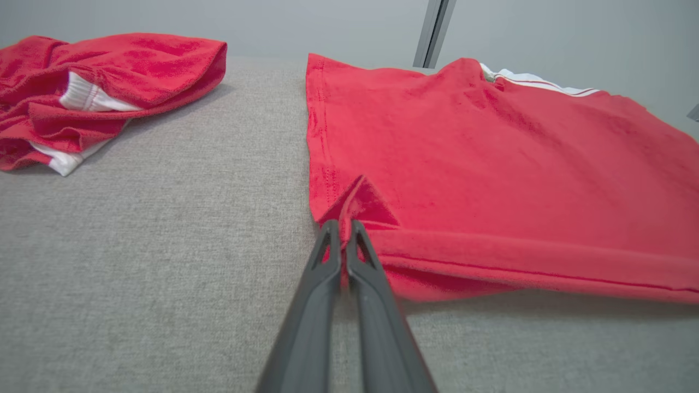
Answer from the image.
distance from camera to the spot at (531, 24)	25in
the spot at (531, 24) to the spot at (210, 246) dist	35in
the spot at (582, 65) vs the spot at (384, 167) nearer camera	the spot at (384, 167)
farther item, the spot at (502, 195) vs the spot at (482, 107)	the spot at (482, 107)
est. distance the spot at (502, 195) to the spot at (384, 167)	3in
